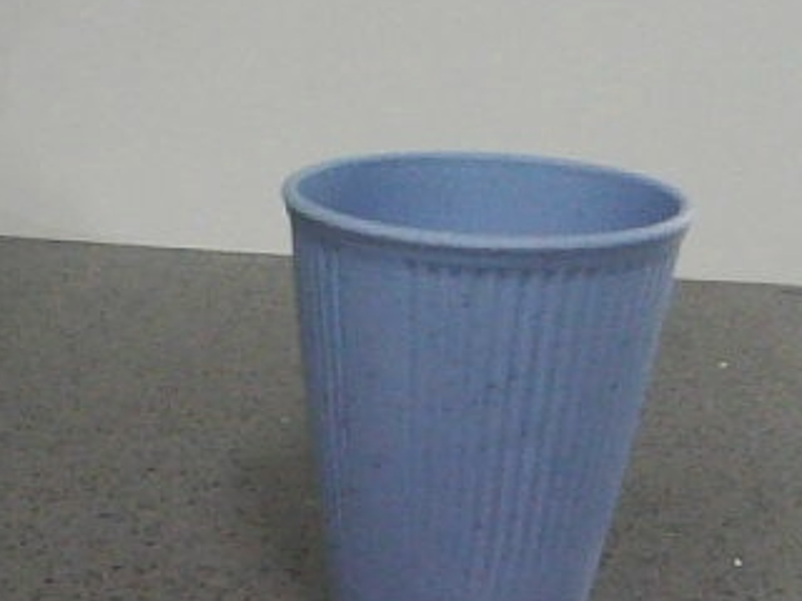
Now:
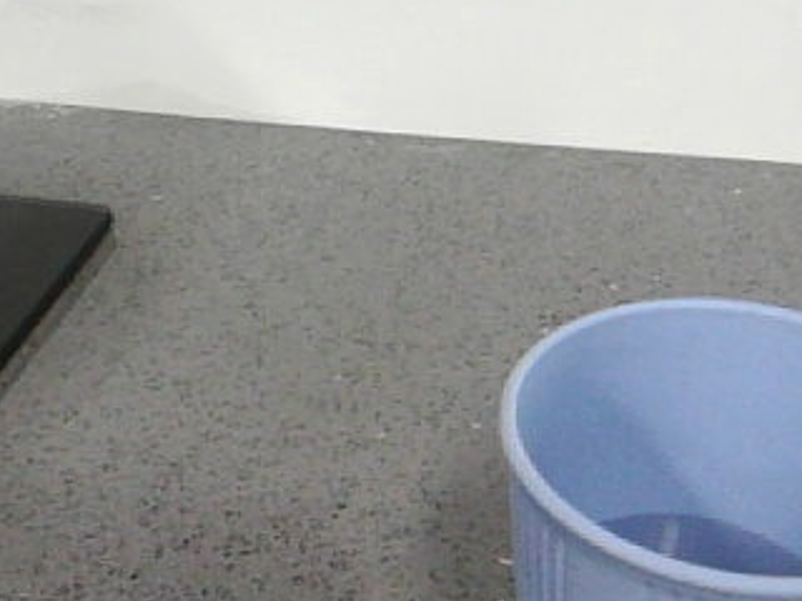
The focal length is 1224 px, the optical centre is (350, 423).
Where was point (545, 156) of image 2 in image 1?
hidden
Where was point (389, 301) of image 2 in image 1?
[205, 347]
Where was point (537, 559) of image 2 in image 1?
[318, 298]
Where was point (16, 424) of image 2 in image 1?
out of view
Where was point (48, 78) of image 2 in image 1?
out of view
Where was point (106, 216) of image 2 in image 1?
out of view
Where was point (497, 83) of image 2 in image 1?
hidden
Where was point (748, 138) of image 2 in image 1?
hidden
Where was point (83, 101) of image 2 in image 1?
out of view
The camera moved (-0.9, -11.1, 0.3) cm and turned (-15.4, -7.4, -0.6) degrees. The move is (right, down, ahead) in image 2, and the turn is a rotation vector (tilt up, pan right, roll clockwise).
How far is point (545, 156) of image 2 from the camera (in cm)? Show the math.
Same point in image 1: hidden, so can't triangulate
Estimated depth ≈ 52.9 cm
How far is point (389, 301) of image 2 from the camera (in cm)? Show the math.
Same point in image 1: (205, 347)
Lens distortion: small
Corrected for the turn = (205, 347) rotated by (15.4, 7.4, 0.6) degrees = (364, 3)
Shift in y = 3 - 301 = -298 px
Pixels from centre = 3 - 423 = -420 px
Depth = (focal length * move down - pixels from centre * move ahead) / shift = (1224 * (-11.1) - (-420) * 0.3) / (-298) = (-13586.4 - (-126)) / (-298) = -13460.4 / (-298) = 45.2 cm
